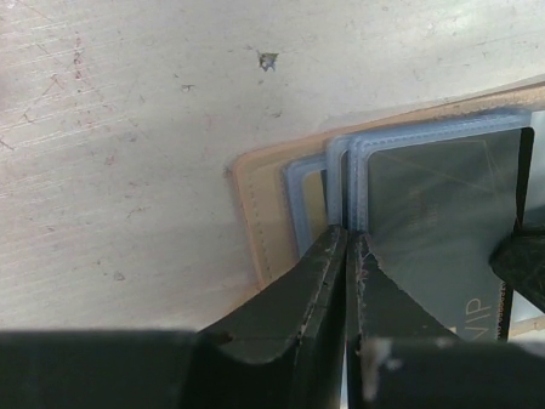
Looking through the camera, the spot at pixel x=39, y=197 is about 13.4 centimeters away.
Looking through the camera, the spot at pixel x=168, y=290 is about 15.5 centimeters away.
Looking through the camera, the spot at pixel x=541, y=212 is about 17.0 centimeters away.
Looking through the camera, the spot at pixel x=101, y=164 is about 13.4 centimeters away.
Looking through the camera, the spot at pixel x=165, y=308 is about 15.8 centimeters away.
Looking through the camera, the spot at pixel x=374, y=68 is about 13.8 centimeters away.
